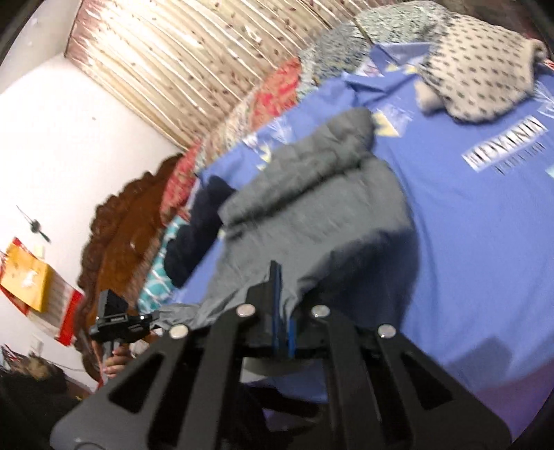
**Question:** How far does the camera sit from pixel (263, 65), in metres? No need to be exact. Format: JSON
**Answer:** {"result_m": 1.15}

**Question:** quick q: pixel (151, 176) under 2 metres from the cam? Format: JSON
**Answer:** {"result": true}

